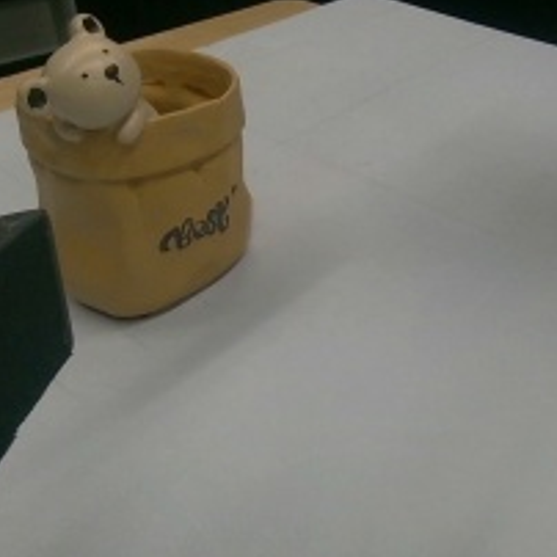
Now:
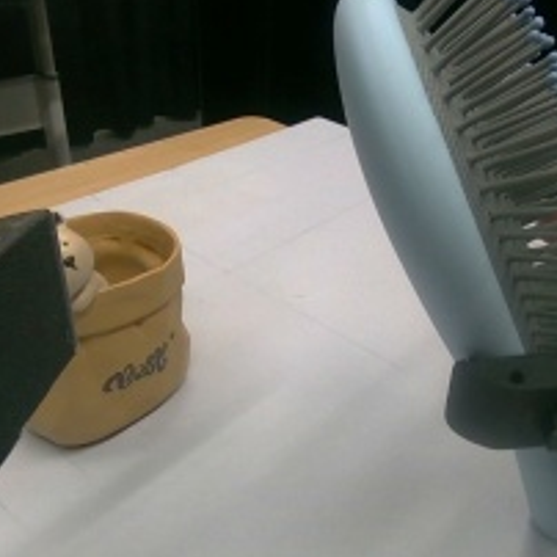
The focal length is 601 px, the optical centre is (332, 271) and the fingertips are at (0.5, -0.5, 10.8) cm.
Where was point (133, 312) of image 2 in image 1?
[190, 152]
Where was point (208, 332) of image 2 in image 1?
[268, 202]
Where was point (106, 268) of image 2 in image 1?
[154, 102]
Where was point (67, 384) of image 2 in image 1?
[119, 241]
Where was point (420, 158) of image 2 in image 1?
out of view
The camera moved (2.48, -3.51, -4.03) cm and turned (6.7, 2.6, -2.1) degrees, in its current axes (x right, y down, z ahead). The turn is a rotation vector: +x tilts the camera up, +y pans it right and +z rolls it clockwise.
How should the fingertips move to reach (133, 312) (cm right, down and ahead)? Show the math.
In image 1: (190, 152)
Lens distortion: small
Corrected for the turn = (190, 152) rotated by (-6.7, -2.6, 2.1) degrees = (167, 217)
Disparity in y = 217 - 312 = -95 px
Pixels from centre = 217 - 271 = -54 px
Depth = (focal length * move down - pixels from centre * move ahead) / disparity = (601 * (-3.51) - (-54) * (-4.03)) / (-95) = (-2109.51 - 217.62) / (-95) = -2327.13 / (-95) = 24.5 cm
Right of the camera = (x - centre x) * depth / focal length = (133 - 332) * 24.5 / 601 = -8.1 cm
Down from the camera = (y - centre y) * depth / focal length = (312 - 271) * 24.5 / 601 = 1.7 cm
Offset = (right, down, depth) - fingertips = (-8.1, 1.7, 24.5) - (0.5, -0.5, 10.8) = (-8.6, 2.2, 13.7) cm
Between the fingers? no
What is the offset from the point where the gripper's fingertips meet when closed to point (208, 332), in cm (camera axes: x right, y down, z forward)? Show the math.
In image 1: (268, 202)
Lens distortion: small
Corrected for the turn = (268, 202) rotated by (-6.7, -2.6, 2.1) degrees = (242, 270)
Disparity in y = 270 - 332 = -62 px
Pixels from centre = 270 - 271 = -1 px
Depth = (focal length * move down - pixels from centre * move ahead) / disparity = (601 * (-3.51) - (-1) * (-4.03)) / (-62) = (-2109.51 - 4.03) / (-62) = -2113.54 / (-62) = 34.1 cm
Right of the camera = (x - centre x) * depth / focal length = (208 - 332) * 34.1 / 601 = -7.0 cm
Down from the camera = (y - centre y) * depth / focal length = (332 - 271) * 34.1 / 601 = 3.5 cm
Offset = (right, down, depth) - fingertips = (-7.0, 3.5, 34.1) - (0.5, -0.5, 10.8) = (-7.5, 4.0, 23.3) cm
Between the fingers? no
